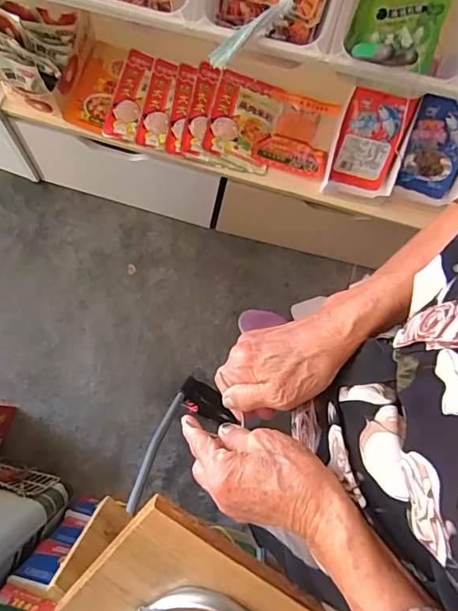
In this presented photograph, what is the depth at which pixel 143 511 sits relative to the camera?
0.363 m

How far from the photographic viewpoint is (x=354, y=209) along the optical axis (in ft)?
3.181

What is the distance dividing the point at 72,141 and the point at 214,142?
32.6 cm

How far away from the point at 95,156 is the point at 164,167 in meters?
0.161

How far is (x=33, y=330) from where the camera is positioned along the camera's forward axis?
3.829 feet

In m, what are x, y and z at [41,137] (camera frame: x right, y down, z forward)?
(-0.431, -0.380, 1.009)

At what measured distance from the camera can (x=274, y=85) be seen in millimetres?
1000

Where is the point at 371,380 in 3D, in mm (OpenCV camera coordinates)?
(97, 53, 334)

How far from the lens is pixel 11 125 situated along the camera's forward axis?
3.244ft

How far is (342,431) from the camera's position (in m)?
0.333

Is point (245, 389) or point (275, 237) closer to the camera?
point (245, 389)

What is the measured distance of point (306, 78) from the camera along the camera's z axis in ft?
3.223

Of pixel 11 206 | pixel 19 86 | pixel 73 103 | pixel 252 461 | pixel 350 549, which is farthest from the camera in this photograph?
pixel 11 206

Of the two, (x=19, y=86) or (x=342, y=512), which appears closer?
(x=342, y=512)

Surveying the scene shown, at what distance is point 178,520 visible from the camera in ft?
1.182

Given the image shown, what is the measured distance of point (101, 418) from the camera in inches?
44.72

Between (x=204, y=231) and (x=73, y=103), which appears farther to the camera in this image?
(x=204, y=231)

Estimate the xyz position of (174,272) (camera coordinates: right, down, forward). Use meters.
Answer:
(-0.156, -0.087, 1.241)

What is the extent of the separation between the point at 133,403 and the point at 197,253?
0.435 m

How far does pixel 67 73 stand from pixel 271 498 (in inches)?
34.18

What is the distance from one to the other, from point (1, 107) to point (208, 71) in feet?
1.427

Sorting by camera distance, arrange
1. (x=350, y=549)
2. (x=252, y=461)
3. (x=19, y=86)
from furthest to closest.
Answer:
(x=19, y=86) > (x=252, y=461) > (x=350, y=549)

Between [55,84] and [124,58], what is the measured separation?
0.668 ft
